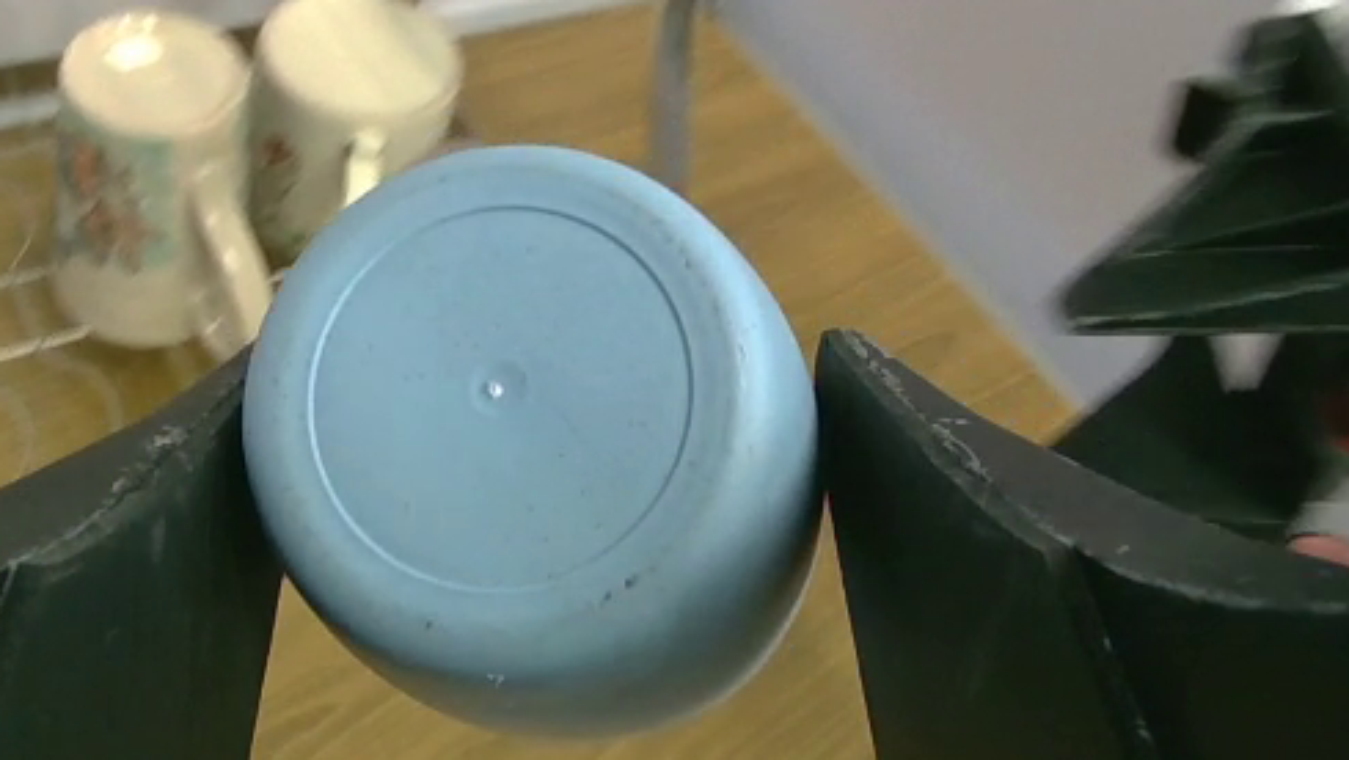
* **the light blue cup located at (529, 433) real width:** 6.1 cm
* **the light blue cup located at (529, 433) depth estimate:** 10.9 cm
